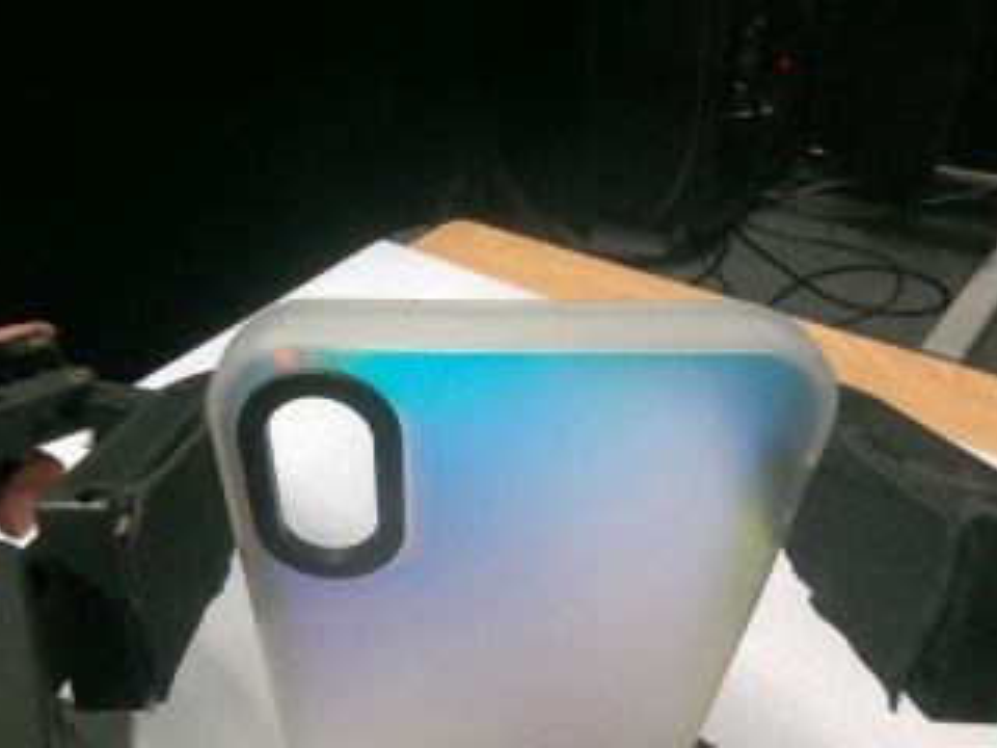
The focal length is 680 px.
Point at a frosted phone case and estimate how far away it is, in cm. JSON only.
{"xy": [599, 431], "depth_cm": 7.0}
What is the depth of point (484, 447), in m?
0.07
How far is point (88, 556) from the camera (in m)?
0.07
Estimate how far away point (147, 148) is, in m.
1.07
